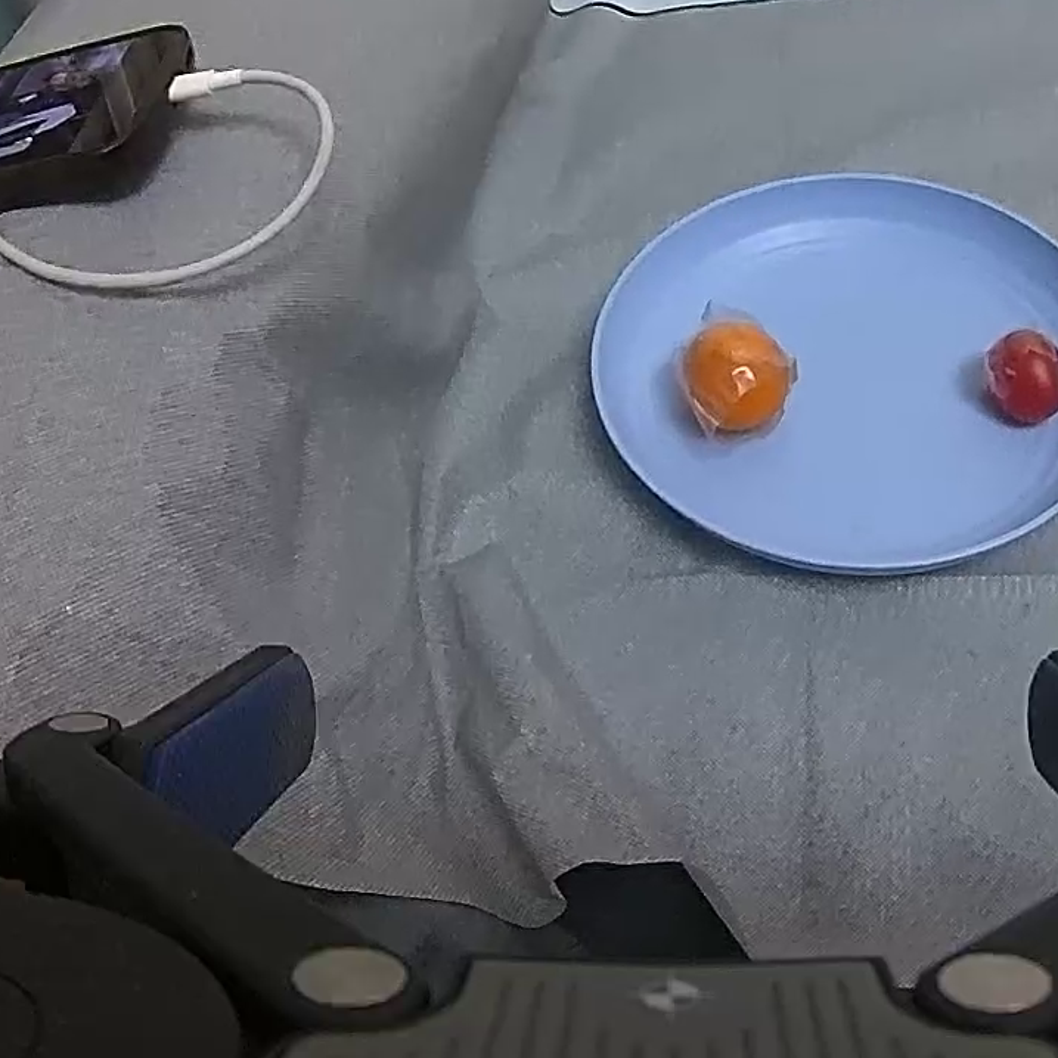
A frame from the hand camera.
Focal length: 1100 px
**Question:** Would lifting the red fruit @ column 1024, row 377 straight up in the picture leave it on the right side of the image?
A: yes
B: no
**Answer:** A

**Question:** If the hand sits mid-frame, which side of it, right or left, has less room to spare because of the blue plate @ column 859, row 509?
A: left
B: right
**Answer:** B

**Question:** Suppose the picture is mirrored left-to-right. Is the wrapped orange fruit @ column 737, row 377 then to the right or left of the red fruit @ column 1024, row 377?
A: right
B: left
**Answer:** A

